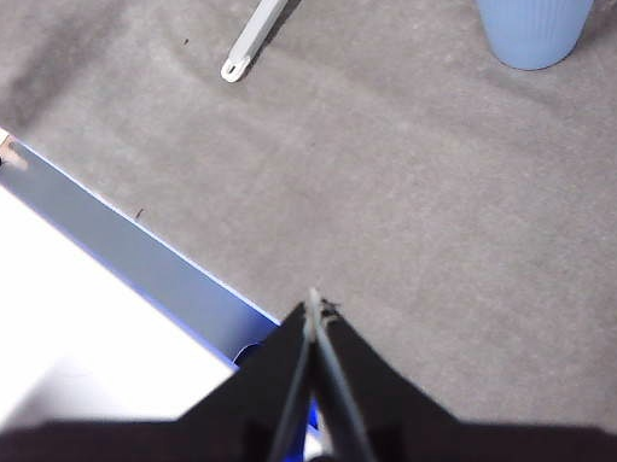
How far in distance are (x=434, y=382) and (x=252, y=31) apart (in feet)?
0.973

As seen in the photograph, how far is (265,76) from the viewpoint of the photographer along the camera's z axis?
0.423 metres

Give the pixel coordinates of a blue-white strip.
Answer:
[102,226]

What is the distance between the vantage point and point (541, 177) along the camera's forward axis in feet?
1.095

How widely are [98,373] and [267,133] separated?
0.690 feet

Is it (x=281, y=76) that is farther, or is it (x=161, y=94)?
(x=161, y=94)

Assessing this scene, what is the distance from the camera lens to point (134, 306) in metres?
0.400

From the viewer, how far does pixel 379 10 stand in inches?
16.03

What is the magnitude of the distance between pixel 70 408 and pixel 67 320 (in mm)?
63

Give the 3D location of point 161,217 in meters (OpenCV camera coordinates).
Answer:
(-0.112, -0.010, 0.417)

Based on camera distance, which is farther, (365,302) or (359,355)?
(365,302)

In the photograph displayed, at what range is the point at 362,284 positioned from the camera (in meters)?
0.352

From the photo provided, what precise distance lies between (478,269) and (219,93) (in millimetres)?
243

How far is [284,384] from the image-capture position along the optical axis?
0.091 metres

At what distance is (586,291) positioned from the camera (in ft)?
1.012

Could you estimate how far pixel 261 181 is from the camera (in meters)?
0.398

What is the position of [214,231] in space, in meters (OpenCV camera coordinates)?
(-0.069, 0.000, 0.399)

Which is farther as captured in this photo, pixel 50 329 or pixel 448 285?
pixel 50 329
